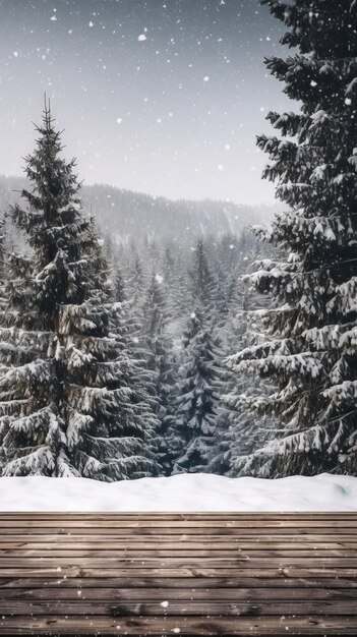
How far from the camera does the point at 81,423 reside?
42.2ft

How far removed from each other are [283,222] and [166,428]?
86.0ft

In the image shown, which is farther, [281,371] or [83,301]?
[83,301]

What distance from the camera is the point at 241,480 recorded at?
6.66 metres

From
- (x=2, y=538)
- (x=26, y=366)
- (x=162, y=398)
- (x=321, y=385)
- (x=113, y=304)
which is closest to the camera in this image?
(x=2, y=538)

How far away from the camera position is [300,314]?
30.6 feet

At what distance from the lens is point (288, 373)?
911 cm

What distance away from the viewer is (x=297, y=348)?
9281 mm

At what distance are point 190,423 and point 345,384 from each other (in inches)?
929

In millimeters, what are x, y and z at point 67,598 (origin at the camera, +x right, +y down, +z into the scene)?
(-755, 1907, 3066)

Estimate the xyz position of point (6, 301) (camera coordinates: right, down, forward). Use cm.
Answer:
(-525, -51, 1377)

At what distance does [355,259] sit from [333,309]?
1080 mm

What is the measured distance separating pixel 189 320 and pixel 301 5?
23.9 meters

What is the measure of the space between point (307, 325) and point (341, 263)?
1416 mm

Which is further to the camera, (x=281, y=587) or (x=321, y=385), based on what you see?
(x=321, y=385)

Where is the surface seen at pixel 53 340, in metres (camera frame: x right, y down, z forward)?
(-3.70, 0.65, 13.34)

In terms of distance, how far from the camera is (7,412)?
43.7 feet

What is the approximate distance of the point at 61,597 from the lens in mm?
3082

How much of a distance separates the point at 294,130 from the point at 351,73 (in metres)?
1.45

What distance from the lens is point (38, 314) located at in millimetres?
13727

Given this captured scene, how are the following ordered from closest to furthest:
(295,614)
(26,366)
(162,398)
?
(295,614), (26,366), (162,398)

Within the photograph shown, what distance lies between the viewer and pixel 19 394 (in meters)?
13.3

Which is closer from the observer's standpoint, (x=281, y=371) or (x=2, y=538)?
(x=2, y=538)
